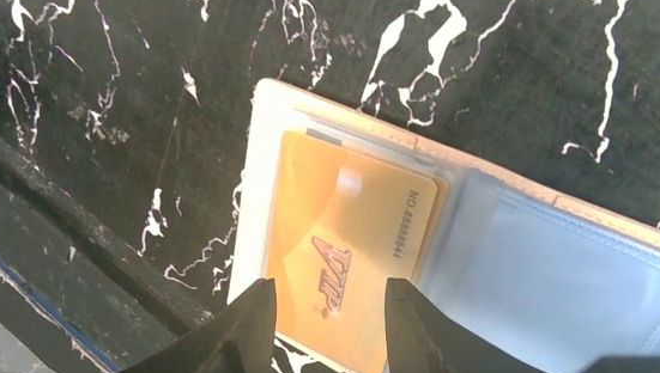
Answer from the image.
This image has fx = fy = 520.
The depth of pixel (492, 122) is 5.9 inches.
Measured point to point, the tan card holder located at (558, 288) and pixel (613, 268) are 0.6 inches apart.
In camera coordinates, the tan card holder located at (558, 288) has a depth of 5.9 inches.
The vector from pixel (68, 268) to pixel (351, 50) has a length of 8.7 inches.
